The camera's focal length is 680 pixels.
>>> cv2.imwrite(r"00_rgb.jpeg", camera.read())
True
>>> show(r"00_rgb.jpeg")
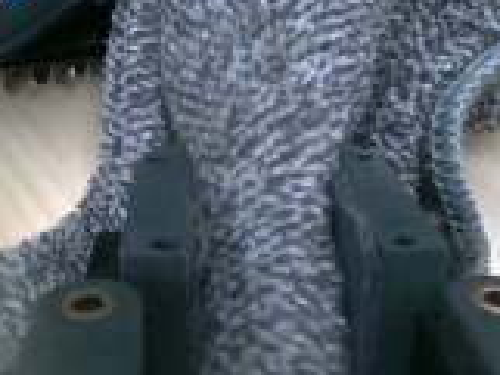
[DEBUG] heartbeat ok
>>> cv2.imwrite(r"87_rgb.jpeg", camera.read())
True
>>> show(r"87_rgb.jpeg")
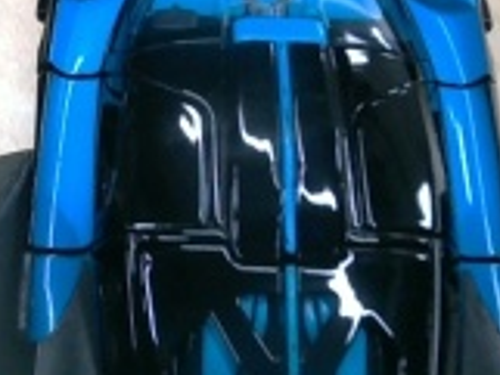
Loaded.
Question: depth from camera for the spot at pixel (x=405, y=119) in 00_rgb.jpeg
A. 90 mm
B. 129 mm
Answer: A

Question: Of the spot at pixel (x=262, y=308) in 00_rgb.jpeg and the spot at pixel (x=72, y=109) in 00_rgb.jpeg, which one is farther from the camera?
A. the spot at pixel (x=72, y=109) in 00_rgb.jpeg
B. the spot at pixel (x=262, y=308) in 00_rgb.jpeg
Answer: A

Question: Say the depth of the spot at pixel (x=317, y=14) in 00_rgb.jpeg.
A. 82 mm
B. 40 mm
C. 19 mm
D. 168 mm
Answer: A

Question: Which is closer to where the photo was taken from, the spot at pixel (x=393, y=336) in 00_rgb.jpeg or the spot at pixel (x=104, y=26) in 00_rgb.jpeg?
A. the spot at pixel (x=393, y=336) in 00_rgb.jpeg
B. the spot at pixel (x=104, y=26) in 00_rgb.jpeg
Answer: A

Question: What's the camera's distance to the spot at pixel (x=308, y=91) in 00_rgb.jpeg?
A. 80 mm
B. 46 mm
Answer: A

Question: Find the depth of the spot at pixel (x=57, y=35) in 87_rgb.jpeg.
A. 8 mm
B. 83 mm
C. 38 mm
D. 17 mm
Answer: B

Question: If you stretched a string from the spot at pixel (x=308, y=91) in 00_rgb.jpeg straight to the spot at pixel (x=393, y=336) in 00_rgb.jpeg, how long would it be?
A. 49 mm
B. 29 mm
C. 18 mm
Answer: B

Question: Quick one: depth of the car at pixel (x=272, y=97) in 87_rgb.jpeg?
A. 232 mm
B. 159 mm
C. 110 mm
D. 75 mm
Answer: D

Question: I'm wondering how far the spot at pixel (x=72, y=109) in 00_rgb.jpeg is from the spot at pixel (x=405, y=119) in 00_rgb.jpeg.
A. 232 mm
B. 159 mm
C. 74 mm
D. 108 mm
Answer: C

